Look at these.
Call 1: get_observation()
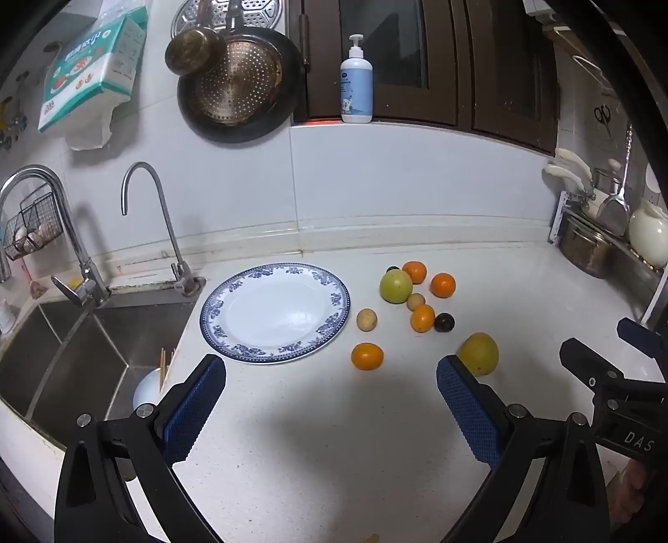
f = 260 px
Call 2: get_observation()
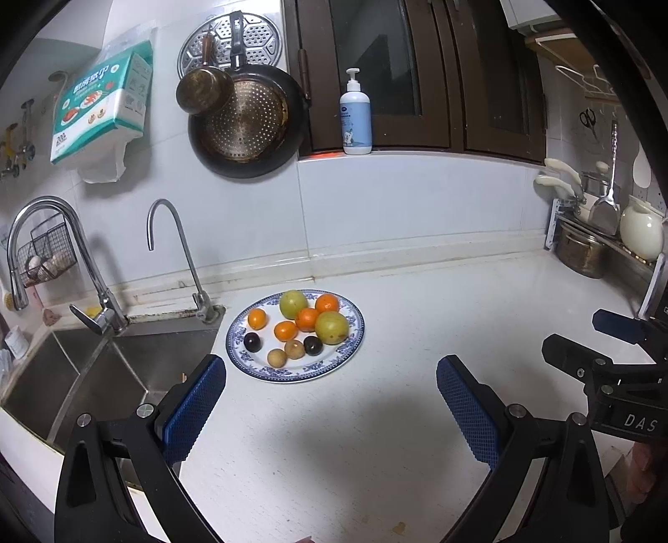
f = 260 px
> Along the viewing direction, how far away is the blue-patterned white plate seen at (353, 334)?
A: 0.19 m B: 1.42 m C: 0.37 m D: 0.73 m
C
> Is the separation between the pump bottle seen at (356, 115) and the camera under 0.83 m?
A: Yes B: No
A
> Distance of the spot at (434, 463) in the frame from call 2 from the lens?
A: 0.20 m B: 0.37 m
A
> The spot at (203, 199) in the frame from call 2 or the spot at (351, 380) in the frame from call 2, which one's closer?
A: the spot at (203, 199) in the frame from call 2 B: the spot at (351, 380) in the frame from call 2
B
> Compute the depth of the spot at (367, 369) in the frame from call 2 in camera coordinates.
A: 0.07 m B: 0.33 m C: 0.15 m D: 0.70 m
B
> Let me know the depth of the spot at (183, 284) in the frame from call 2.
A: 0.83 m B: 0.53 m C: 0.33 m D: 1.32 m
B
